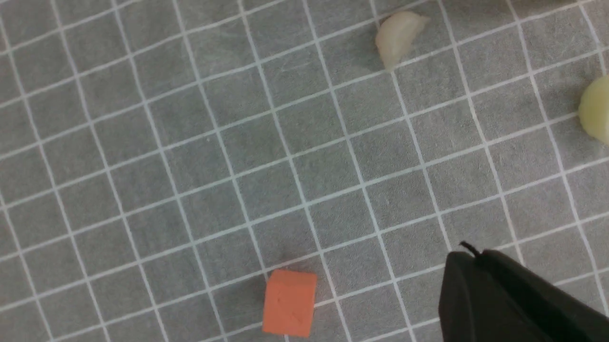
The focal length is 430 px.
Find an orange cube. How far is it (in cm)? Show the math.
Location: (289, 310)
Opposite edges: (264, 300), (314, 305)
Span in the image = √((314 − 264)² + (305 − 300)²) = 50 px
True span ≈ 3.6 cm
Distance = focal length × true span ÷ span in the image = 430 × 3.6 ÷ 50 = 31.0 cm
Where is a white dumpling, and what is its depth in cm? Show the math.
Location: (399, 35)
Opposite edges: (379, 26), (412, 46)
Span in the image = √((412 − 379)² + (46 − 26)²) = 39 px
True span ≈ 3.0 cm
Distance = focal length × true span ÷ span in the image = 430 × 3.0 ÷ 39 = 33.1 cm
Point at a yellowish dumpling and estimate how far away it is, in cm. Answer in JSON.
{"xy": [594, 116], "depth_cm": 30.9}
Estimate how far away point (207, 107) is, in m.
0.35
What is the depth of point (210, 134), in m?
0.35
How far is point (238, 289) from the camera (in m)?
0.35
